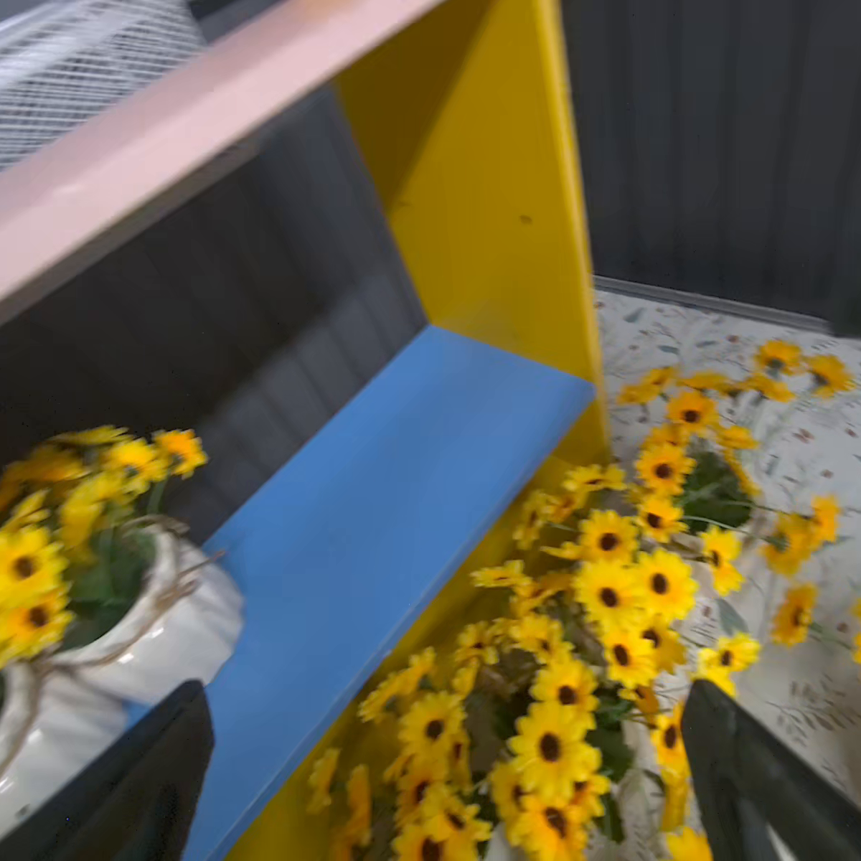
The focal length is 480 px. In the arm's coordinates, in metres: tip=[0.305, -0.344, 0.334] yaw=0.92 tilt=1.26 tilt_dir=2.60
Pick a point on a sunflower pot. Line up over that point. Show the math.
Sunflower pot: at (173, 641)
Spot straight below the gripper: (573, 833)
Offset right in the picture ≈ -0.219 m
Offset up in the picture ≈ 0.091 m
Picture right, in the arm's axes = (cos(yaw), sin(yaw)) = (cos(0.92), sin(0.92)) = (0.606, 0.796)
Picture up, in the arm's axes = (-sin(yaw), cos(yaw)) = (-0.796, 0.606)
Move = offset right * picture right + offset up * picture up = -0.219 * (0.606, 0.796) + 0.091 * (-0.796, 0.606) = (-0.205, -0.119) m
Goal = tip + move = (0.305, -0.344) + (-0.205, -0.119) = (0.100, -0.463) m
Length of the move = sqrt((-0.205)^2 + (-0.119)^2) = 0.237 m
Lined up to begin with (within 0.02 m)? 0.237 >= 0.02, so no
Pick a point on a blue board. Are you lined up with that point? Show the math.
Blue board: at (350, 539)
Spot straight below the gripper: (573, 833)
Offset right in the picture ≈ -0.133 m
Offset up in the picture ≈ 0.168 m
Picture right, in the arm's axes = (cos(yaw), sin(yaw)) = (cos(0.92), sin(0.92)) = (0.606, 0.796)
Picture up, in the arm's axes = (-sin(yaw), cos(yaw)) = (-0.796, 0.606)
Move = offset right * picture right + offset up * picture up = -0.133 * (0.606, 0.796) + 0.168 * (-0.796, 0.606) = (-0.214, -0.004) m
Goal = tip + move = (0.305, -0.344) + (-0.214, -0.004) = (0.091, -0.348) m
Length of the move = sqrt((-0.214)^2 + (-0.004)^2) = 0.214 m
Lined up (within 0.02 m)? 0.214 >= 0.02, so no
